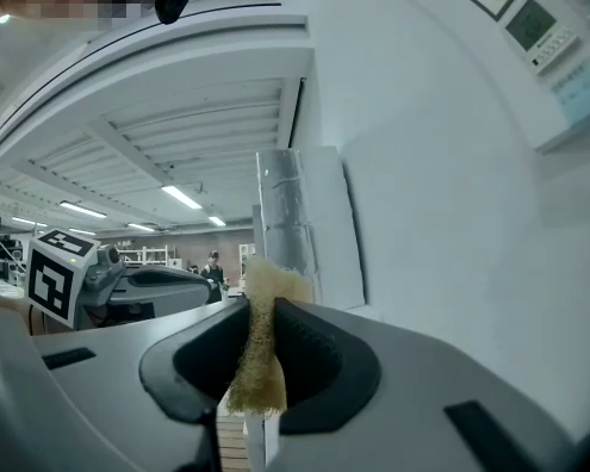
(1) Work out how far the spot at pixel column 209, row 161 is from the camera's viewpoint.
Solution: 220.9cm
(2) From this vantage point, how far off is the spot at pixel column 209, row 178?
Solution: 267.7cm
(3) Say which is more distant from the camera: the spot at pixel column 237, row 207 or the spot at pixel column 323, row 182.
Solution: the spot at pixel column 237, row 207
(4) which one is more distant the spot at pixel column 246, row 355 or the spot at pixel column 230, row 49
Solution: the spot at pixel column 230, row 49
